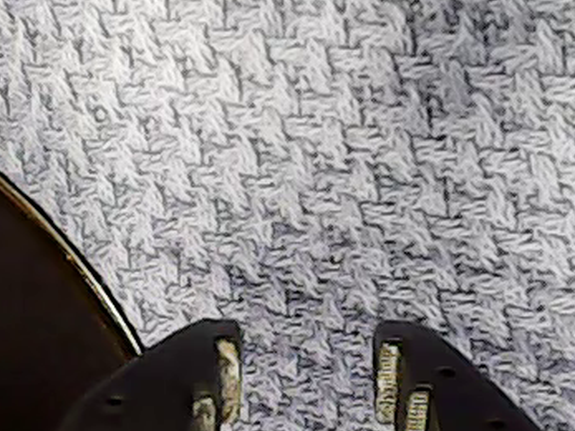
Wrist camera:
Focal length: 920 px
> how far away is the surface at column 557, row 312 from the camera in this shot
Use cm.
Approx. 13.4 cm
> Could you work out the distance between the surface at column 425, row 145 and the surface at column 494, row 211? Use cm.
Approx. 1.4 cm
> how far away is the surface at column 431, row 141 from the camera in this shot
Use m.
Approx. 0.134 m
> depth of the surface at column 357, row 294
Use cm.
Approx. 14.8 cm
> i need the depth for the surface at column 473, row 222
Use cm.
Approx. 13.5 cm
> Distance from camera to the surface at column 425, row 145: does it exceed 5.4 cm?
Yes
